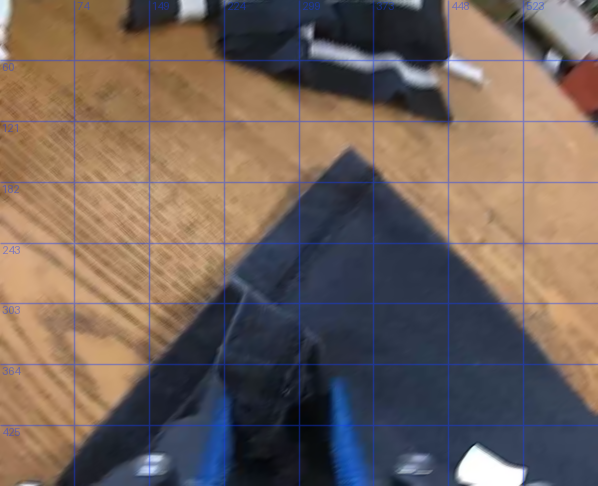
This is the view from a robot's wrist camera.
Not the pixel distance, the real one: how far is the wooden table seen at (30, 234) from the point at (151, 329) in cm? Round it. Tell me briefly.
Straight line: 6cm.

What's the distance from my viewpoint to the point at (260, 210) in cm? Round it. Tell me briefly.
That's 18cm.

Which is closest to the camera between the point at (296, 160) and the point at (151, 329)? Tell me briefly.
The point at (151, 329).

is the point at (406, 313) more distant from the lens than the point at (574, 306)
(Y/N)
N.

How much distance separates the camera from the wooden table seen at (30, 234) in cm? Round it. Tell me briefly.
Looks like 13cm.

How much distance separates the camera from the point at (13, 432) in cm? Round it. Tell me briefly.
Somewhere near 10cm.

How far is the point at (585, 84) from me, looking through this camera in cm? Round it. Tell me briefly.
Its depth is about 157cm.

